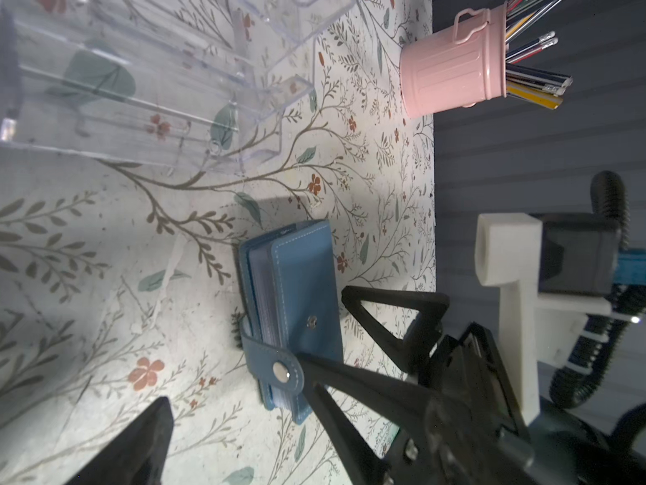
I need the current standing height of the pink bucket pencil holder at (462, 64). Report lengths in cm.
10.6

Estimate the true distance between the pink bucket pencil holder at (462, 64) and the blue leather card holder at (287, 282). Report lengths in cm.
35.1

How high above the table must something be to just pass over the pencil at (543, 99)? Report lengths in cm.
15.9

